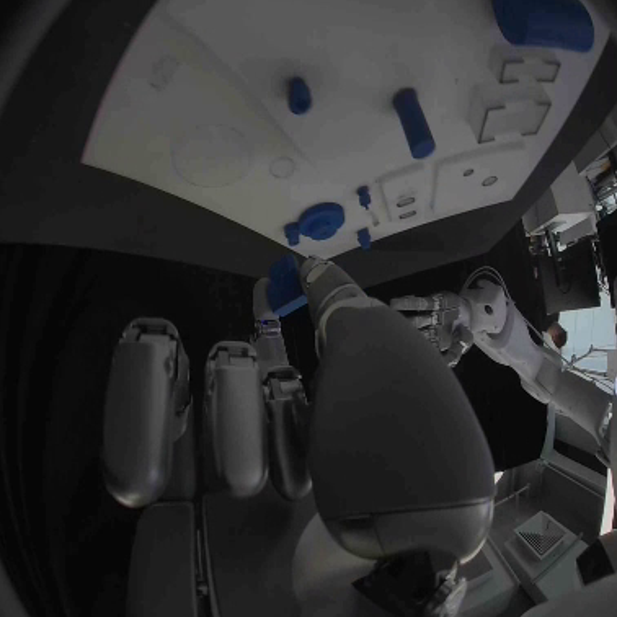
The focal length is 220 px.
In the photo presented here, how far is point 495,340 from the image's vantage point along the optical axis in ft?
1.173

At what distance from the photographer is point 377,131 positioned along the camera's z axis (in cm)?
14.5

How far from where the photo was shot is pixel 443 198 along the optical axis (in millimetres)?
260

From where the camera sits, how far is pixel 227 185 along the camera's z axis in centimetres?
18.7

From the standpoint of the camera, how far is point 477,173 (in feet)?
0.661

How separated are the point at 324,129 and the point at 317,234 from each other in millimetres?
140

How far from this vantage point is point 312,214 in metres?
0.251

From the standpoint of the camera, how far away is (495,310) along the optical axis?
327 mm

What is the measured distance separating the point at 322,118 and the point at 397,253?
1.355ft

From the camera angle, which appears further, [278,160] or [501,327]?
[501,327]

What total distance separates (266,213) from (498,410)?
4.535ft

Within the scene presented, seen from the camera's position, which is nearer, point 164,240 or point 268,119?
point 268,119

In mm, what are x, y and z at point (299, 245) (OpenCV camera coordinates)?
(-14, -81, 349)

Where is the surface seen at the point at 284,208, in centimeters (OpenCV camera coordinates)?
(-2.7, -9.4, 24.6)

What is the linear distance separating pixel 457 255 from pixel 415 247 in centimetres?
23.9

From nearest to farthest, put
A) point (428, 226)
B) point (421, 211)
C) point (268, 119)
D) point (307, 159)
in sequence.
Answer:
point (268, 119), point (307, 159), point (421, 211), point (428, 226)

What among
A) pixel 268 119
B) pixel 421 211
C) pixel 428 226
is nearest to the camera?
pixel 268 119

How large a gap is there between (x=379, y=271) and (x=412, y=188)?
39.1cm

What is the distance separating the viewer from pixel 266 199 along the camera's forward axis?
225 mm

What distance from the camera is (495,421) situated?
2.911 ft

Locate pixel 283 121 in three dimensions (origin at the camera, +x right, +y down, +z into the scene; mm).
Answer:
(-17, -99, 127)

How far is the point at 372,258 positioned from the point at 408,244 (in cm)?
8.7

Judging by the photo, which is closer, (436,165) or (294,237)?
(436,165)
